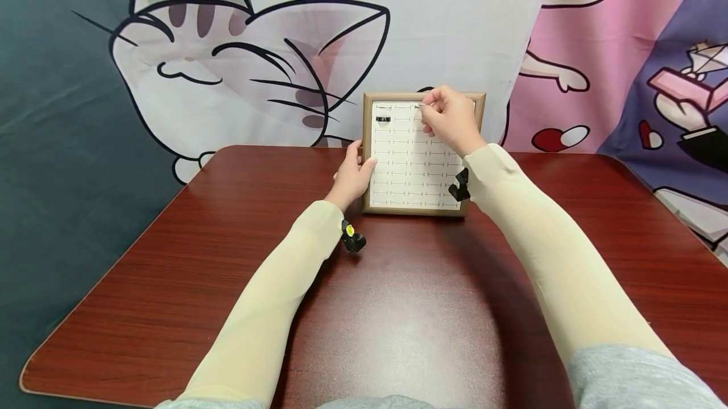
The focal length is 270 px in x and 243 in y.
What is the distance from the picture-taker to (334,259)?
1.481 feet

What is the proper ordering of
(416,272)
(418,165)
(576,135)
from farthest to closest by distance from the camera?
1. (576,135)
2. (418,165)
3. (416,272)

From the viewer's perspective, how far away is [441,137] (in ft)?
1.249

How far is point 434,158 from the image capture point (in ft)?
1.525

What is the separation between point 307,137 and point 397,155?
311 mm

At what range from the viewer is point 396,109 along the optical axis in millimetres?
445

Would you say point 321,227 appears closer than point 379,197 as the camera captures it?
Yes

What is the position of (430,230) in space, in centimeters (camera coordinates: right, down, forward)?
(12.1, 5.3, 49.6)

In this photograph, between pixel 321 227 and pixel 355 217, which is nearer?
pixel 321 227

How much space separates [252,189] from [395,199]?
1.103 feet

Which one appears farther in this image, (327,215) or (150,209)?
(150,209)

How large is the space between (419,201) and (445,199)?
0.154ft

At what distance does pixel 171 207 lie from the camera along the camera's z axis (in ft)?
1.827

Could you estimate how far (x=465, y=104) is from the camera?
364 millimetres

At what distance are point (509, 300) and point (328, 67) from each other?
1.885 ft

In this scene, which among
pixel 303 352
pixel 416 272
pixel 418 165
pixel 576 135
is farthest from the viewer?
pixel 576 135

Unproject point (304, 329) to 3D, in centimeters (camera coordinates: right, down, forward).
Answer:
(-8.6, 19.3, 37.1)

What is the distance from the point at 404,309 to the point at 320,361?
0.442 ft

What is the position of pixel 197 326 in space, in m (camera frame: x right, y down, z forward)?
(-0.242, 0.194, 0.381)

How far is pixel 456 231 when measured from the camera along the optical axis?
1.608ft

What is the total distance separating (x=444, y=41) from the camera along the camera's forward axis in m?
0.491

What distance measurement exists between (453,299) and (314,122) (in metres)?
0.521

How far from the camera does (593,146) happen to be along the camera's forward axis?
0.638m
